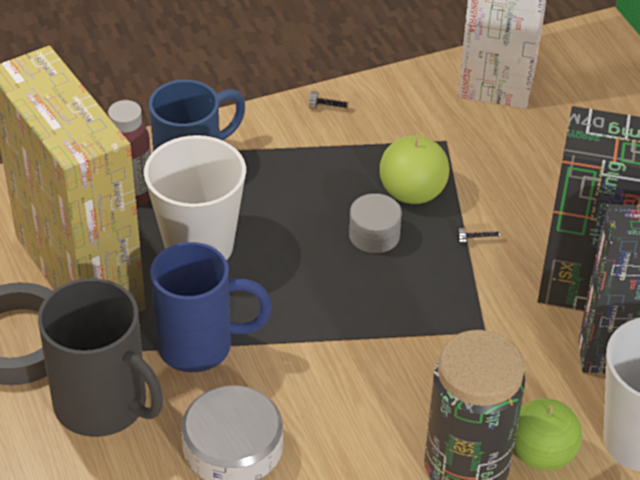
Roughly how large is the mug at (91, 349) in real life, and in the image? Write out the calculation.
True size ≈ 13.7 cm
Edge pixels: (72, 281), (116, 432)
Size in the image = √((116 - 72)² + (432 - 281)²) = 157 px
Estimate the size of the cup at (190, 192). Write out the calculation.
True size ≈ 10.1 cm
Edge pixels: (182, 242), (201, 136)
Size in the image = √((201 - 182)² + (242 - 136)²) = 108 px
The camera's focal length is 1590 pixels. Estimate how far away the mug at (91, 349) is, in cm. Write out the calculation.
Depth = focal length × true size / size in the image = 1590 × 13.7 / 157 = 138.7 cm
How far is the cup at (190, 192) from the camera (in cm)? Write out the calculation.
Depth = focal length × true size / size in the image = 1590 × 10.1 / 108 = 148.7 cm
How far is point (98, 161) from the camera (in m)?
1.29
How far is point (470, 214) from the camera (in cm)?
154.6
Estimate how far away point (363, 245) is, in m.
1.50
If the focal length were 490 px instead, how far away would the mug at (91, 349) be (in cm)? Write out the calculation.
Depth = focal length × true size / size in the image = 490 × 13.7 / 157 = 42.8 cm
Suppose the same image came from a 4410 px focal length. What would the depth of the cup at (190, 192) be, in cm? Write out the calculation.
Depth = focal length × true size / size in the image = 4410 × 10.1 / 108 = 412.4 cm
